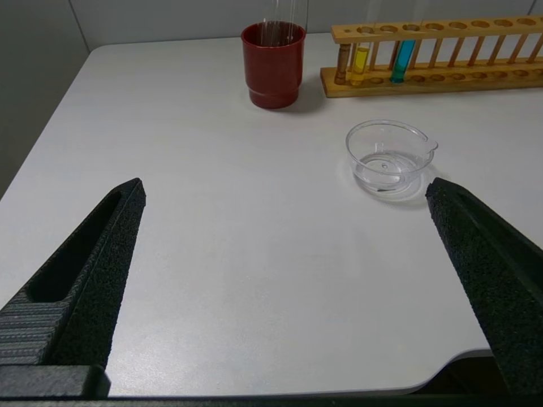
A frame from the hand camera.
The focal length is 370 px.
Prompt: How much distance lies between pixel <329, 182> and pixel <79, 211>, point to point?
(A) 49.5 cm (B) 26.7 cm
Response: (B)

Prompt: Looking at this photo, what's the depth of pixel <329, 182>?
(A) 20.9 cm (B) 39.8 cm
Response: (B)

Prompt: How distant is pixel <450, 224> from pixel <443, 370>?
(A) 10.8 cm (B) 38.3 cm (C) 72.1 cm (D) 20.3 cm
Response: (D)

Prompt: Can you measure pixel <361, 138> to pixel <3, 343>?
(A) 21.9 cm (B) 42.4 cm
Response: (B)

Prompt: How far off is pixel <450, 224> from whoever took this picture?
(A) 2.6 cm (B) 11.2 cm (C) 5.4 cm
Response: (B)

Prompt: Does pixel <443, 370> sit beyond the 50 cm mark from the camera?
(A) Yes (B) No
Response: (B)

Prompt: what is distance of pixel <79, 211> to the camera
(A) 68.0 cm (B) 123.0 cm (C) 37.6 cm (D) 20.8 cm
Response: (C)

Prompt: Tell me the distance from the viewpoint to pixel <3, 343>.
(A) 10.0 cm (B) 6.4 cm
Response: (B)

